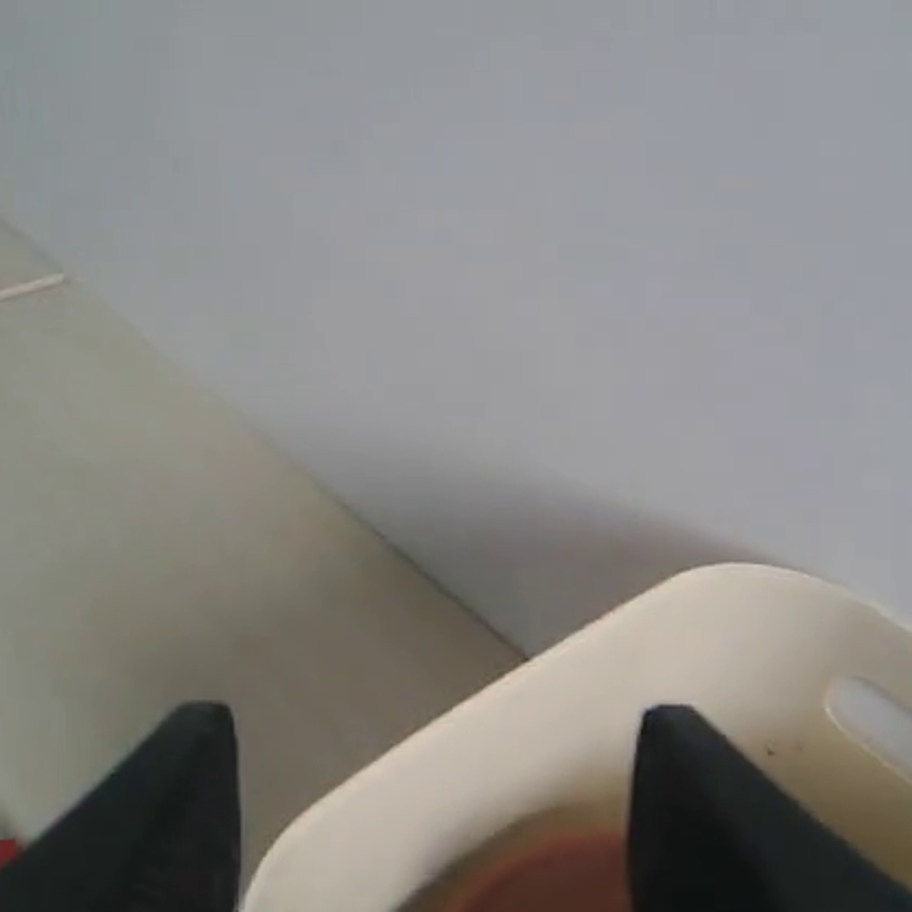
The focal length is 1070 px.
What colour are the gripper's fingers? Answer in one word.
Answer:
Black
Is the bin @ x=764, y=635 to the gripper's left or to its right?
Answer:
Right.
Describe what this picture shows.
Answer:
A robot gripper's two dark fingers are over a cream-coloured container with a reddish round object inside, next to a plain pale grey wall.
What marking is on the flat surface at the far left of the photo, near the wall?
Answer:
A short, pale line
